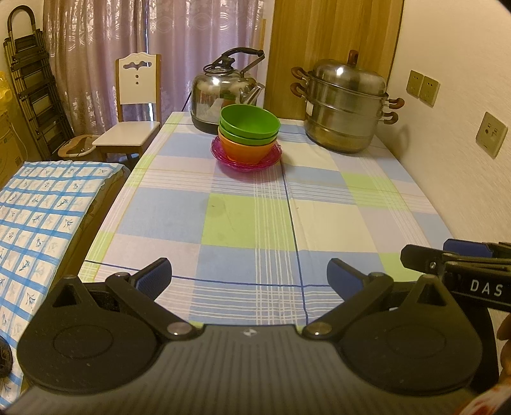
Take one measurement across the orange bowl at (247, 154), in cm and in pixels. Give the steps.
Real size ≈ 11.2 cm
Edge pixels: (222, 146), (268, 153)
Size in pixels = √((268 − 222)² + (153 − 146)²) = 47 px
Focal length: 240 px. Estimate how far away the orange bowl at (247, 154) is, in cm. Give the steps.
Depth = focal length × real size ÷ size in pixels = 240 × 11.2 ÷ 47 = 57.2 cm
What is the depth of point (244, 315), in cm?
32.1
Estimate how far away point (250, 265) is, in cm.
39.1
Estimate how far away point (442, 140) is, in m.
0.517
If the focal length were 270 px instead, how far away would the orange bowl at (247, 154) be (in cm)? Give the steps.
Depth = focal length × real size ÷ size in pixels = 270 × 11.2 ÷ 47 = 64.3 cm
